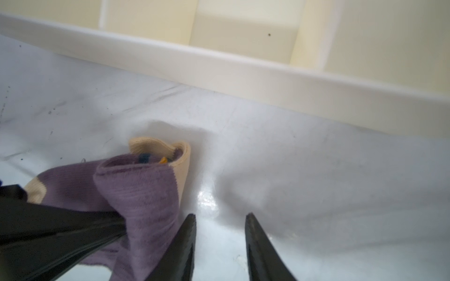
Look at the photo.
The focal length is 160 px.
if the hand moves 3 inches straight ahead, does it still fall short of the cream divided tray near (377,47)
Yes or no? no
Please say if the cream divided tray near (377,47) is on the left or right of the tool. Right, I think.
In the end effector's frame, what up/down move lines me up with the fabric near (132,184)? For the arm to point straight at the fabric near (132,184), its up/down shift in the end effector's frame is 2.3 centimetres up.
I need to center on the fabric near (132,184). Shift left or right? Left, as far as I can tell.
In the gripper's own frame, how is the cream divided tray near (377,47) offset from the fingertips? Move 9.1 centimetres right, 8.8 centimetres up and 3.8 centimetres forward.
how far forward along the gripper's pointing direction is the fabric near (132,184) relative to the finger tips 0.6 centimetres ahead.
